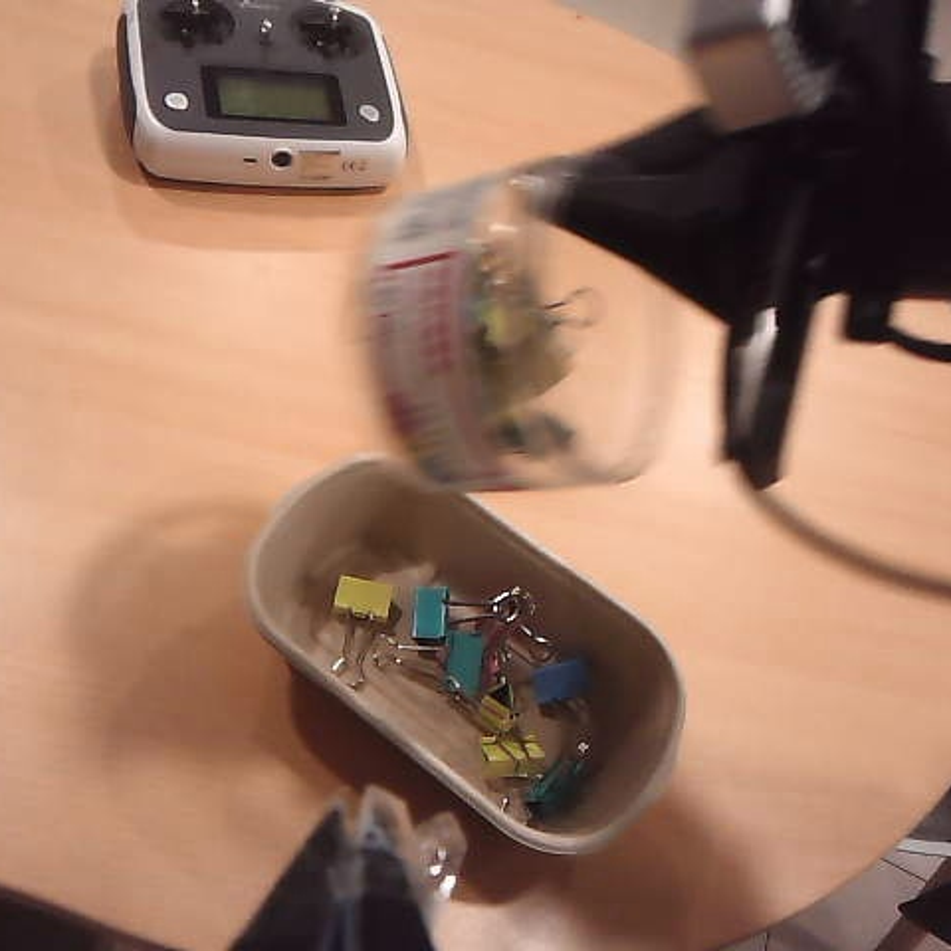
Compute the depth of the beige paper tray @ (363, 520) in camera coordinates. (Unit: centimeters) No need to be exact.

42 cm.

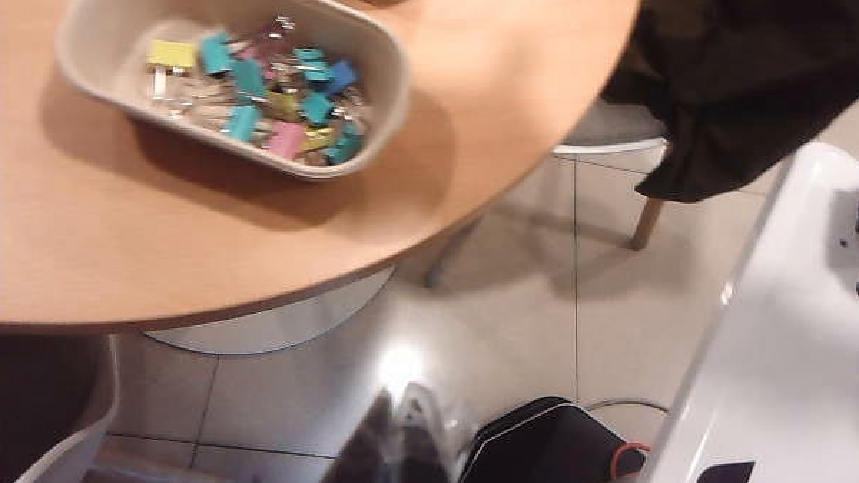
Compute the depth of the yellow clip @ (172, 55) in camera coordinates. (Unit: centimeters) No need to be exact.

40 cm.

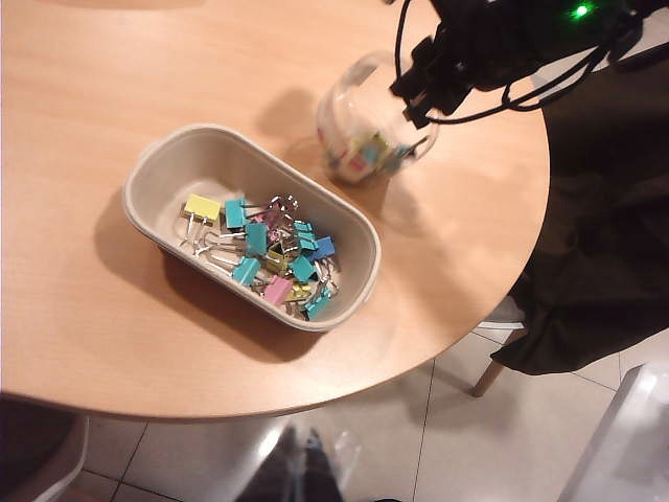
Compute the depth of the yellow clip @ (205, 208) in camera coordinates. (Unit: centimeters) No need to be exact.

38 cm.

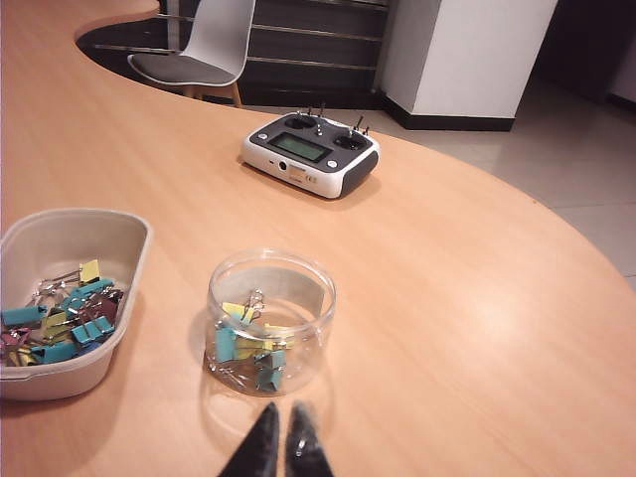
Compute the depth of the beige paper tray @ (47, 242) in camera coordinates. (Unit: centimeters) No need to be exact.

40 cm.

